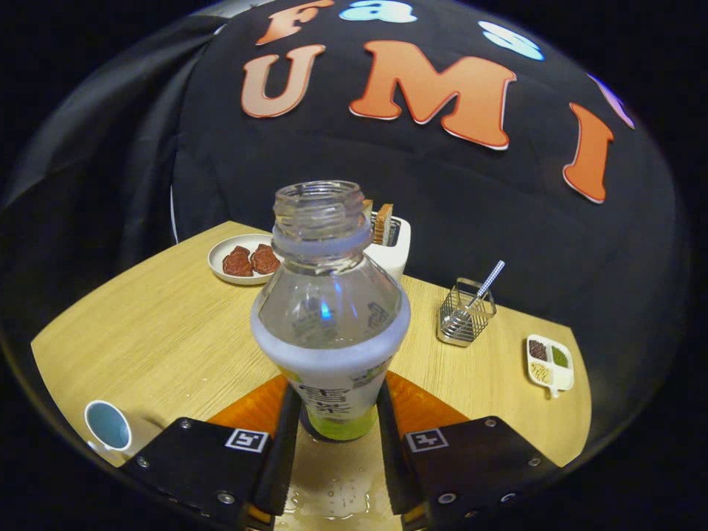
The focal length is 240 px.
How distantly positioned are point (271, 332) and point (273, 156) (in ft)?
2.185

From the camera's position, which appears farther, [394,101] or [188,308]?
[394,101]

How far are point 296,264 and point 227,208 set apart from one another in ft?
2.814

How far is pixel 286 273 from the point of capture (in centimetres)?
7.8

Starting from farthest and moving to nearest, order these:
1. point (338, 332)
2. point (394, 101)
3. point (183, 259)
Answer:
point (183, 259), point (394, 101), point (338, 332)

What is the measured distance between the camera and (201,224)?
835mm

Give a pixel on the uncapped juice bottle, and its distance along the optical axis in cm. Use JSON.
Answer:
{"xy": [331, 317], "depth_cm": 7.3}

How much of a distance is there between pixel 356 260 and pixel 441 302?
429 mm

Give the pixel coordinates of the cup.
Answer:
[107,426]

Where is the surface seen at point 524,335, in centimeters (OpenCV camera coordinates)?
(35.0, 15.6, 38.2)

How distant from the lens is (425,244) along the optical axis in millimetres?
531

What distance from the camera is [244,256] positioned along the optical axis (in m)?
0.495

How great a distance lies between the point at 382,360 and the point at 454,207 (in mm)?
474

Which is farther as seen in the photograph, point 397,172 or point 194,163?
point 194,163

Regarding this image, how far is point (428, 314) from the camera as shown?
0.418m

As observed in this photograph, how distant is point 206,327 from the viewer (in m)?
0.311

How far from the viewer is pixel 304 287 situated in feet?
0.244

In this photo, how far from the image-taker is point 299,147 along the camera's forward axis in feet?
1.784

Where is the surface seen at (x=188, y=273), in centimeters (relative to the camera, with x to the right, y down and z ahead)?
(-36.2, 1.6, 44.2)
